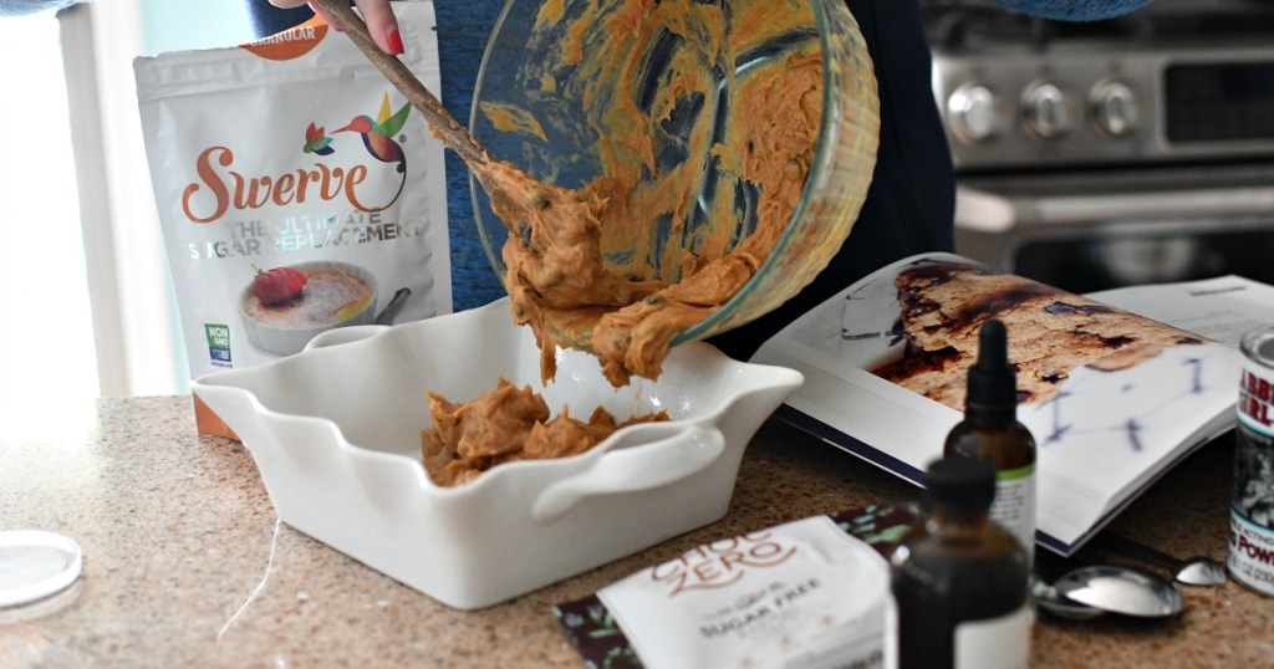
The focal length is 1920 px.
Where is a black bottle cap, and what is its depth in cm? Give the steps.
Pixel: (992, 378)
Endpoints: (990, 424), (994, 318)
Size in pixels = √((994 - 990)² + (424 - 318)²) = 106 px
Physical size ≈ 4.5 cm
Distance = focal length × physical size / size in pixels = 1920 × 4.5 / 106 = 81.5 cm
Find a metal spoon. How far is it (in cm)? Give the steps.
Pixel: (1172, 563)
Endpoints: (1099, 536), (1227, 580)
Size in pixels = √((1227 - 1099)² + (580 - 536)²) = 135 px
Physical size ≈ 6.2 cm
Distance = focal length × physical size / size in pixels = 1920 × 6.2 / 135 = 88.2 cm
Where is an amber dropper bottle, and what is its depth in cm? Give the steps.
Pixel: (999, 435)
Endpoints: (984, 323), (1027, 561)
Size in pixels = √((1027 - 984)² + (561 - 323)²) = 242 px
Physical size ≈ 10.3 cm
Distance = focal length × physical size / size in pixels = 1920 × 10.3 / 242 = 81.7 cm
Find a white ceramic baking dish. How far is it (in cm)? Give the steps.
Pixel: (510, 509)
Endpoints: (240, 438), (739, 458)
Size in pixels = √((739 - 240)² + (458 - 438)²) = 499 px
Physical size ≈ 24.1 cm
Distance = focal length × physical size / size in pixels = 1920 × 24.1 / 499 = 92.7 cm
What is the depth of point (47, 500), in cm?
102.6
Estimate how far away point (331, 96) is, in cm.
110.7
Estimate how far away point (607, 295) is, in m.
1.061
